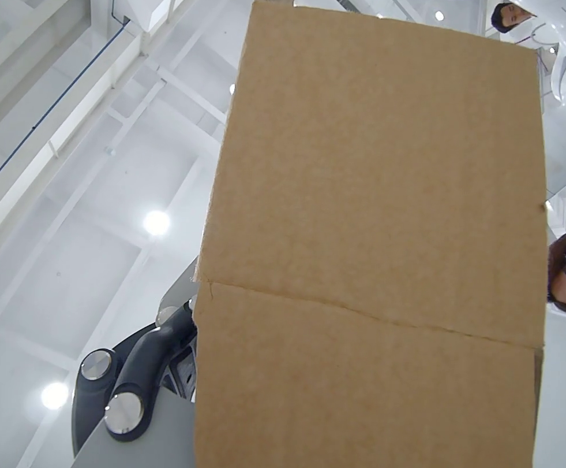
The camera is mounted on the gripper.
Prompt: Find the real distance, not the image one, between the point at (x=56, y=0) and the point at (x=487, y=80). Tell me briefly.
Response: Measured point to point, the point at (x=56, y=0) and the point at (x=487, y=80) are 12.0 feet apart.

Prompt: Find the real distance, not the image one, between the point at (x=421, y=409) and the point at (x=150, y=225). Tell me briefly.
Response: Measured point to point, the point at (x=421, y=409) and the point at (x=150, y=225) are 11.0 feet apart.

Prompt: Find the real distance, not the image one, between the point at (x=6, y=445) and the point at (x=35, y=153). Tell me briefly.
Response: Measured point to point, the point at (x=6, y=445) and the point at (x=35, y=153) are 10.4 feet apart.

